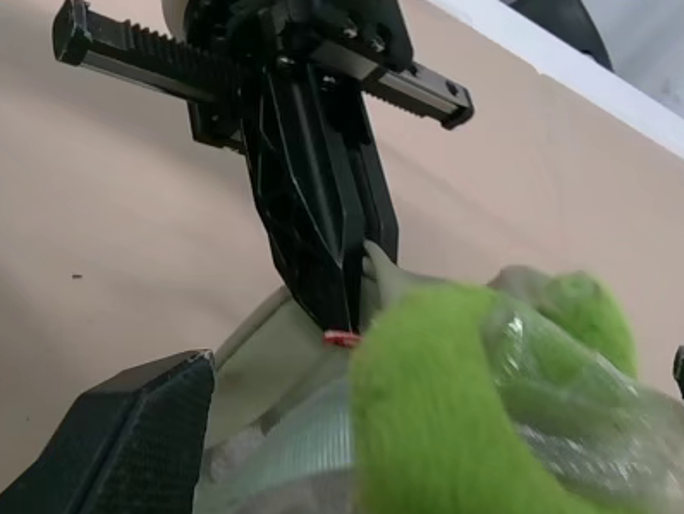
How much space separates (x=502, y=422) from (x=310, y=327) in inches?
2.98

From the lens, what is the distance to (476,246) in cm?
42.0

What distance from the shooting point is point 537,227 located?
470mm

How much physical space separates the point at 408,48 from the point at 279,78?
41 mm

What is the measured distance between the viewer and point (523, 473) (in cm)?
9.6

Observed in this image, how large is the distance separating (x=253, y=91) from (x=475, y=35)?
1.756 ft

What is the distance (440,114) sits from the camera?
0.225 metres

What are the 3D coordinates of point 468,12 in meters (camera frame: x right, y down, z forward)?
(0.129, -0.248, 0.699)

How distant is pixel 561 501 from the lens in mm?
96

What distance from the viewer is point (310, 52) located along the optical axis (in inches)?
6.94

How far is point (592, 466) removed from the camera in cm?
10.5

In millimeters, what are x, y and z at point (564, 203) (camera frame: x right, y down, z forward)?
(172, -41, 517)

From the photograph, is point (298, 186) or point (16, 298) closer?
point (298, 186)

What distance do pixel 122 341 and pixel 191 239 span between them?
0.065 meters

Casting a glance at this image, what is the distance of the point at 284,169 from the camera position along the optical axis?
0.560ft

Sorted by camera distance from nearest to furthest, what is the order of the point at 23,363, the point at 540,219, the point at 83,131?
the point at 23,363
the point at 83,131
the point at 540,219

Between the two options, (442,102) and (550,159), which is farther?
(550,159)

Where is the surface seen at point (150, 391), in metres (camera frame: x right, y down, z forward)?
(-0.022, 0.016, 0.079)

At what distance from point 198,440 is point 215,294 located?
0.694 feet

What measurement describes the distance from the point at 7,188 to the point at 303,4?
0.182 m

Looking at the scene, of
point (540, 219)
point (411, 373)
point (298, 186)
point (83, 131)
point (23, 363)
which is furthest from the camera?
point (540, 219)

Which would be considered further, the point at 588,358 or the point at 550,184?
the point at 550,184

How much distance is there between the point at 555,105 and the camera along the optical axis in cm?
65.8
